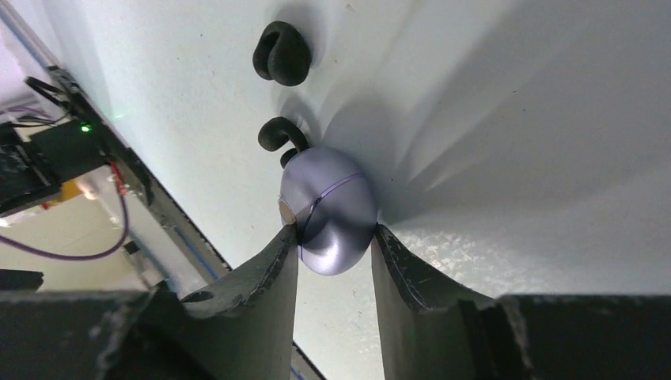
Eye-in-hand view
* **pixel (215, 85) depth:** 19 centimeters
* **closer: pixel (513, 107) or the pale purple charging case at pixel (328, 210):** pixel (513, 107)
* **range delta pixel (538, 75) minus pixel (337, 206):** -5 centimeters
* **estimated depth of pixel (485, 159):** 10 centimeters
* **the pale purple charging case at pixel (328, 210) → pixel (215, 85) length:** 11 centimeters
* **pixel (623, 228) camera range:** 9 centimeters
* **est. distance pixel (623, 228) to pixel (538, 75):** 5 centimeters
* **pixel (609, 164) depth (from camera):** 8 centimeters
